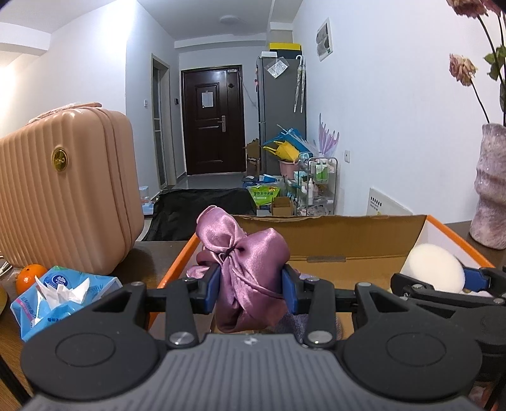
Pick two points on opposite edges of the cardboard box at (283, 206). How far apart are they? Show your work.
Actual size ≈ 20.8 cm
Endpoints: (270, 206), (293, 207)
Size in pixels = √((293 - 270)² + (207 - 206)²) = 23 px
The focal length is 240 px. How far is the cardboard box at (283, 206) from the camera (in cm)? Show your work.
Depth = focal length · actual size / size in pixels = 240 · 20.8 / 23 = 217.0 cm
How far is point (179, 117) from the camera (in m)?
4.09
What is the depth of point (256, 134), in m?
4.39
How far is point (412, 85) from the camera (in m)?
0.75
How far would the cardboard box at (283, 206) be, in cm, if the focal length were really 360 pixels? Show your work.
Depth = focal length · actual size / size in pixels = 360 · 20.8 / 23 = 325.6 cm
